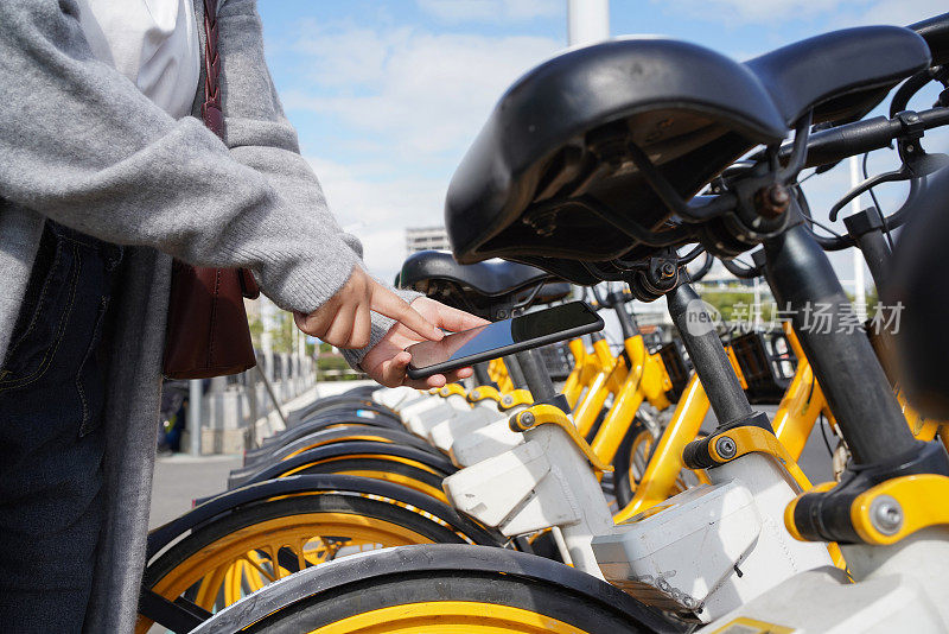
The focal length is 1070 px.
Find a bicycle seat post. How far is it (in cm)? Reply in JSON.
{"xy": [838, 349], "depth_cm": 62.2}
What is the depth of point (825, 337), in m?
0.625
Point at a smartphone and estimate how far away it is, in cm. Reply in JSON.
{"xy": [503, 340], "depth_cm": 79.1}
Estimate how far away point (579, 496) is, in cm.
114.4
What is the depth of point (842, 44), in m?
0.620
